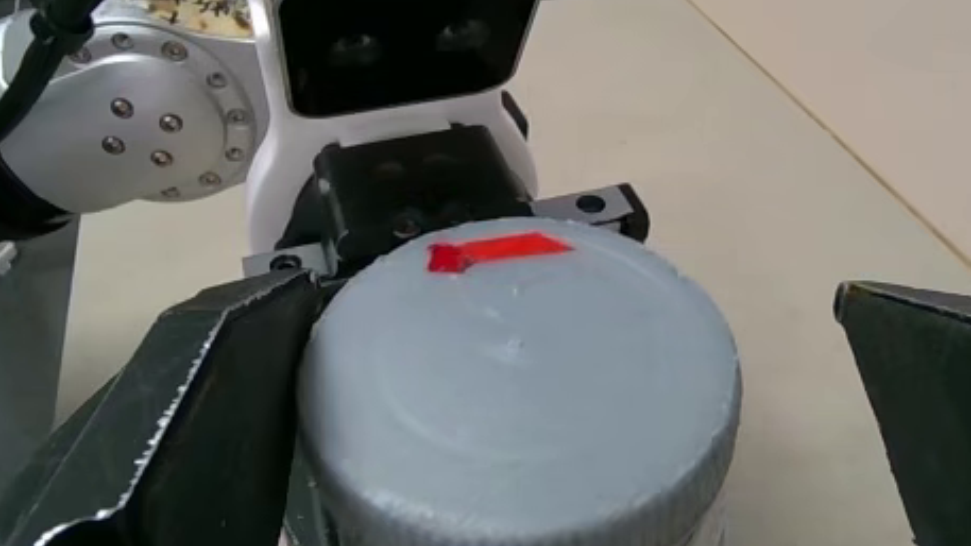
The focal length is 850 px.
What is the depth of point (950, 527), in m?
0.080
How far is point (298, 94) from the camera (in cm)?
14.2
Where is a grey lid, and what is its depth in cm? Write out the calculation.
Position in the image: (517, 423)
Edges: (300, 408), (738, 408)
Apparent size = 738 - 300 = 438 px
Real size ≈ 4.5 cm
Depth = focal length · real size / apparent size = 850 · 4.5 / 438 = 8.7 cm
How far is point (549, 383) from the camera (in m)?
0.086
